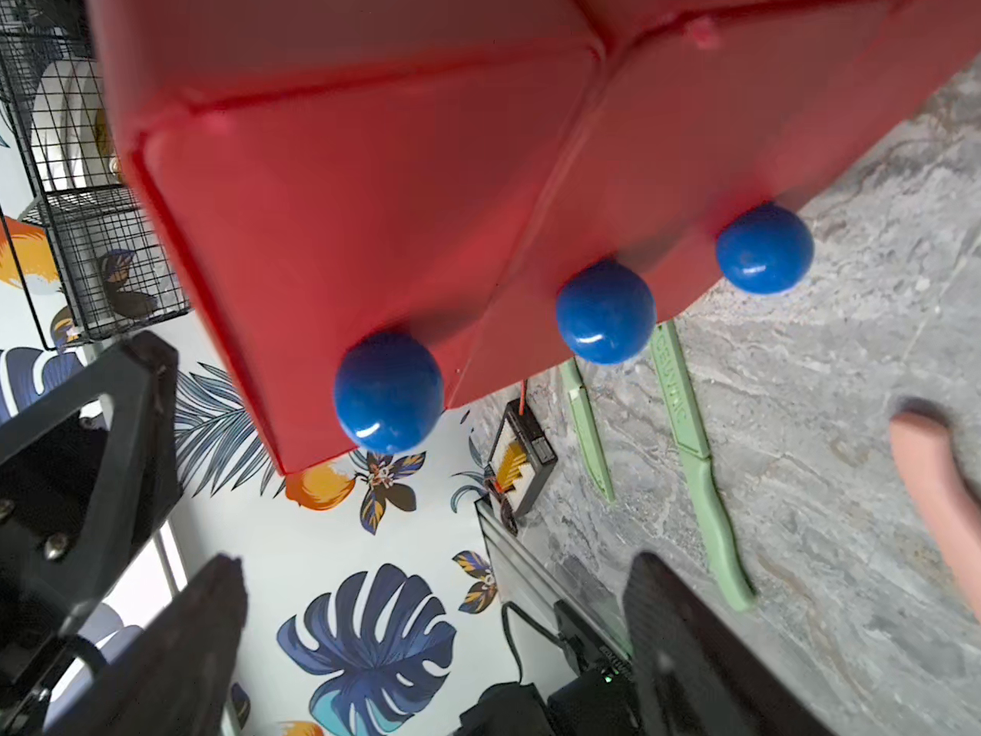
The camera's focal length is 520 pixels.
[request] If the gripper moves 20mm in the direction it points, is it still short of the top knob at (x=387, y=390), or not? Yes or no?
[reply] yes
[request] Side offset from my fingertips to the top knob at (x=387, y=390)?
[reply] left by 14mm
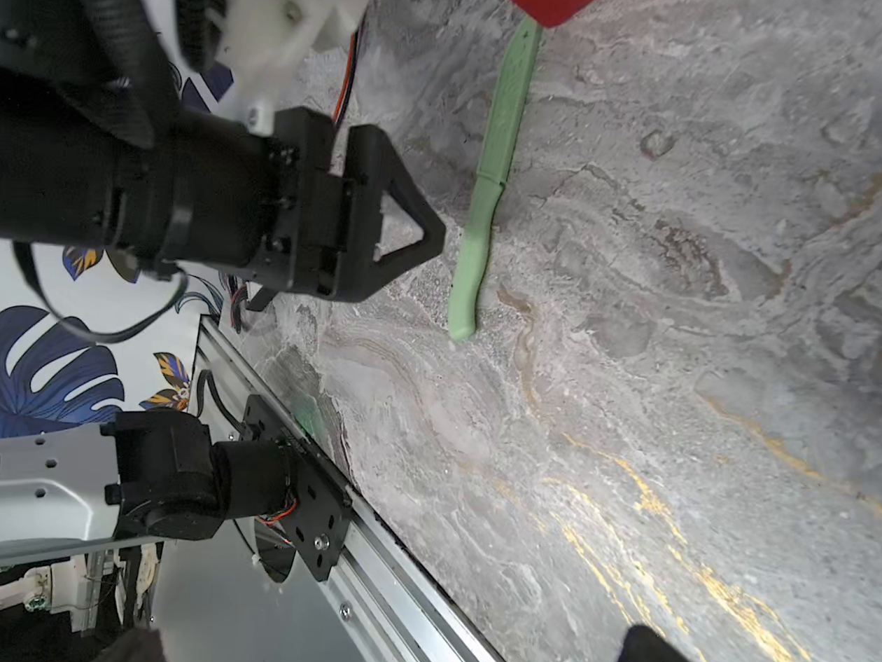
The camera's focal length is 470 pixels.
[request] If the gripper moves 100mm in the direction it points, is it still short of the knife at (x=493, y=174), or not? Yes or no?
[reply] yes
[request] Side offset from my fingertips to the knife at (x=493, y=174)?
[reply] right by 54mm
